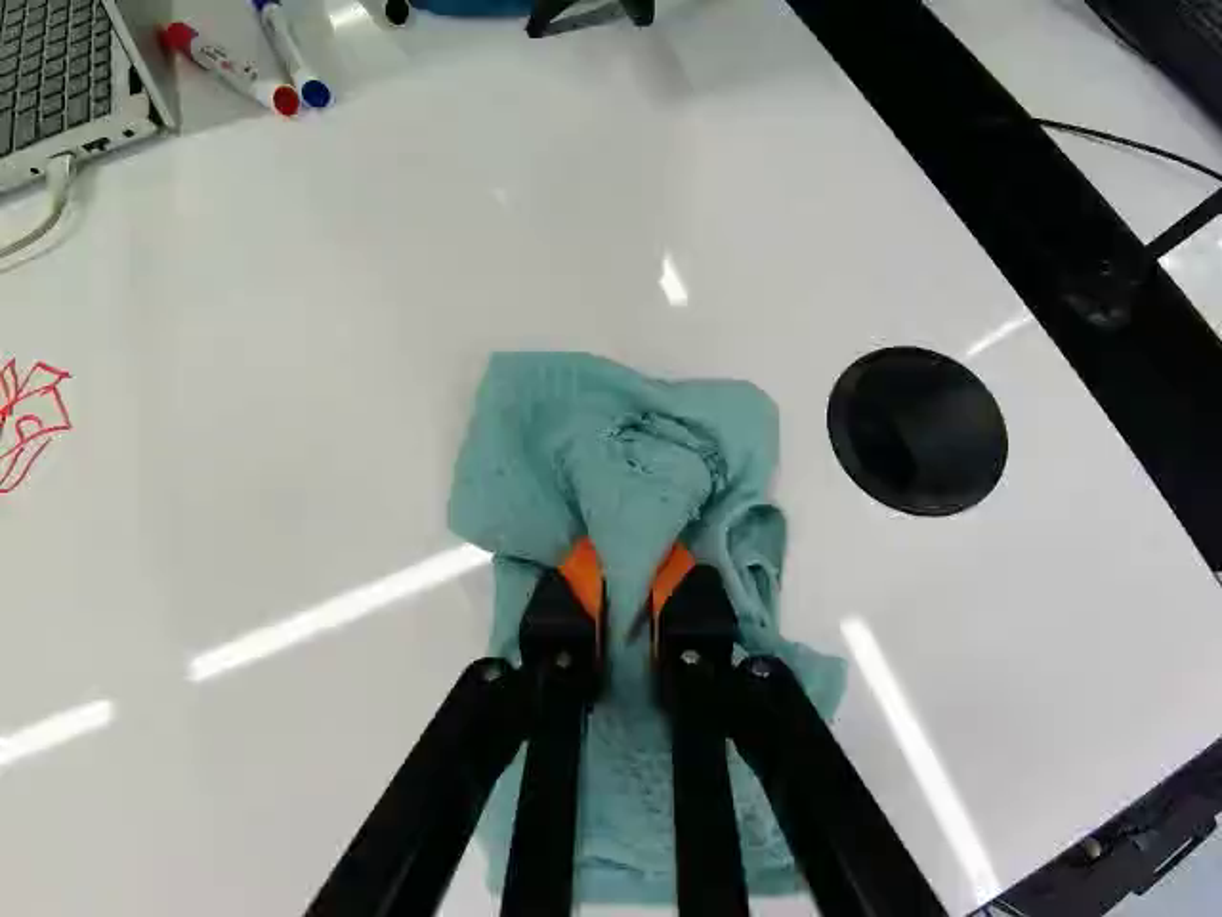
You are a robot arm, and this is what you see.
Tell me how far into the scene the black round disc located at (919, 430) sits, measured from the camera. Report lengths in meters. about 0.229 meters
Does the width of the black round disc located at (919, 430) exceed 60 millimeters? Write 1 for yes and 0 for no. 1
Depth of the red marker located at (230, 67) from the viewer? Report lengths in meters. about 0.271 meters
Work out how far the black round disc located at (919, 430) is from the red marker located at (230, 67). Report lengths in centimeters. about 46.1 centimeters
